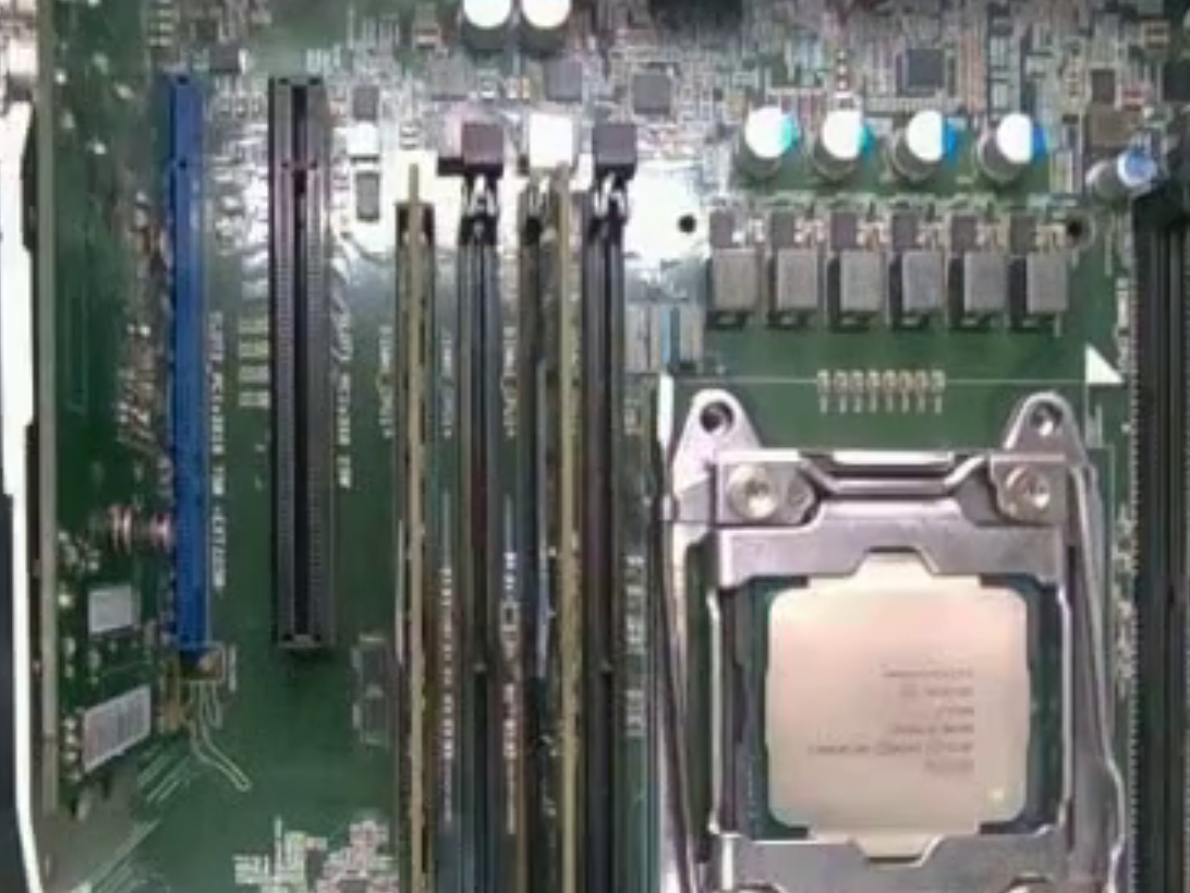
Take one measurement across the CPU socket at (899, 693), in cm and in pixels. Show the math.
Real span: about 7.6 cm
Endpoints: (658, 699), (1109, 689)
Apparent span = sqrt((1109 - 658)^2 + (699 - 689)^2) = 451 px
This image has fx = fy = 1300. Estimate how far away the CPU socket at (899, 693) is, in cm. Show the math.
Depth = focal length * real span / apparent span = 1300 * 7.6 / 451 = 21.9 cm
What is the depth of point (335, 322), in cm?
21.2
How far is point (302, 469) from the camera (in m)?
0.208
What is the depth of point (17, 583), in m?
0.141
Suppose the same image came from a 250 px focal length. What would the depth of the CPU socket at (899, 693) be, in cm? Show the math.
Depth = focal length * real span / apparent span = 250 * 7.6 / 451 = 4.2 cm
